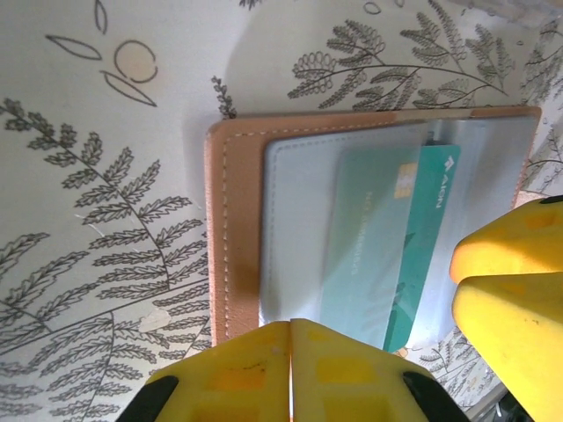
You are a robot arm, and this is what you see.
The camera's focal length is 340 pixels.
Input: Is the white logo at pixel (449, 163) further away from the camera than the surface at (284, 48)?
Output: Yes.
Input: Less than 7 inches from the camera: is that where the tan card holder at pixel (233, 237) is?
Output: Yes.
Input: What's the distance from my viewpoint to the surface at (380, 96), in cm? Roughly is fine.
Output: Approximately 10 centimeters.
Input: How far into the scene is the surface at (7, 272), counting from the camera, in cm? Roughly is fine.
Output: Approximately 6 centimeters.
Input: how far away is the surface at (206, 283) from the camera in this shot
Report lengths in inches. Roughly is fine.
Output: Approximately 3 inches.
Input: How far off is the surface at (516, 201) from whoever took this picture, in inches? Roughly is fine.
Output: Approximately 7 inches.
